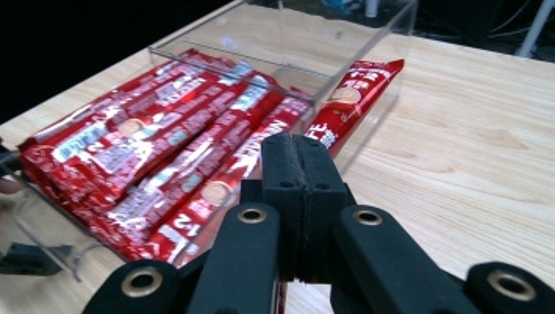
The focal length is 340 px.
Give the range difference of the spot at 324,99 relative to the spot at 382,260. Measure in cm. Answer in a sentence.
The front-to-back separation from the spot at 382,260 back to the spot at 324,99 is 14.9 cm.

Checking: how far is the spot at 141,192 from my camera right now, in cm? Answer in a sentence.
Looking through the camera, the spot at 141,192 is about 17.2 cm away.

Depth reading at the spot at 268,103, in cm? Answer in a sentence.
From the look of it, the spot at 268,103 is 22.5 cm from the camera.

